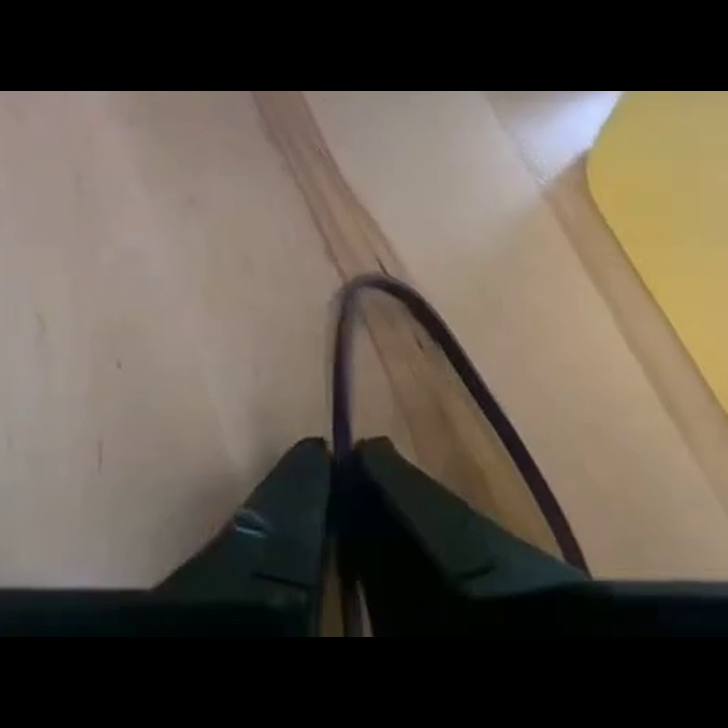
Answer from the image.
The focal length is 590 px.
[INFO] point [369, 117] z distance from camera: 13 centimeters
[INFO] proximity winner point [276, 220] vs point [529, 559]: point [529, 559]
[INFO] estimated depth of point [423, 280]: 12 centimeters
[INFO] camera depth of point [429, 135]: 13 centimeters
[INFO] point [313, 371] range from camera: 11 centimeters
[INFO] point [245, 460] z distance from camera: 10 centimeters
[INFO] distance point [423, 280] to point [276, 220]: 3 centimeters
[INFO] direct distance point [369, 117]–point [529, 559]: 10 centimeters
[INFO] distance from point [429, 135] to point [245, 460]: 8 centimeters
